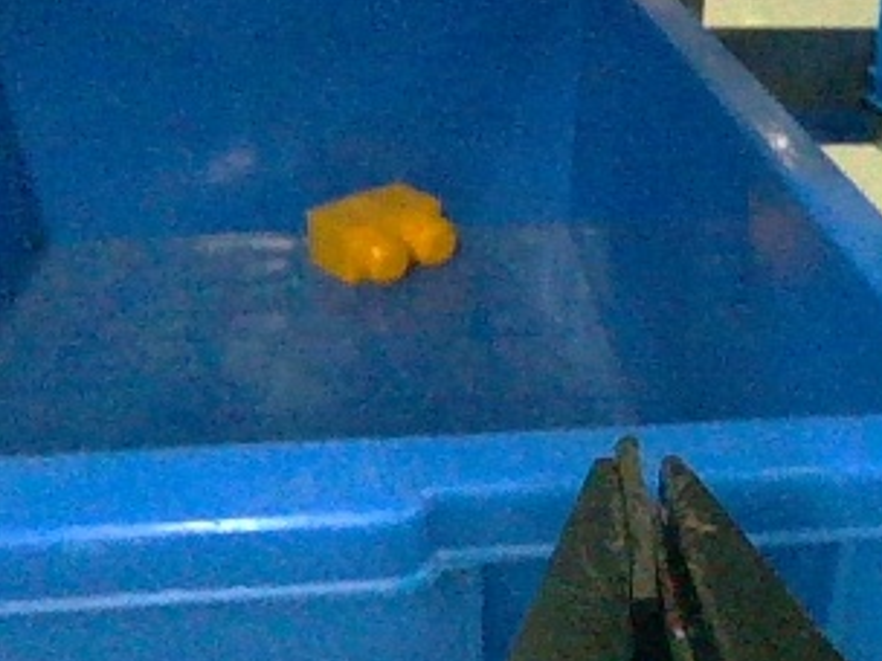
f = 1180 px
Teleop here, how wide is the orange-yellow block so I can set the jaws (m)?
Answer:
0.071
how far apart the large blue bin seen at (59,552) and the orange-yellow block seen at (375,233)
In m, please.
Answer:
0.436
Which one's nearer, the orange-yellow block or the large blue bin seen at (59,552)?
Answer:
large blue bin
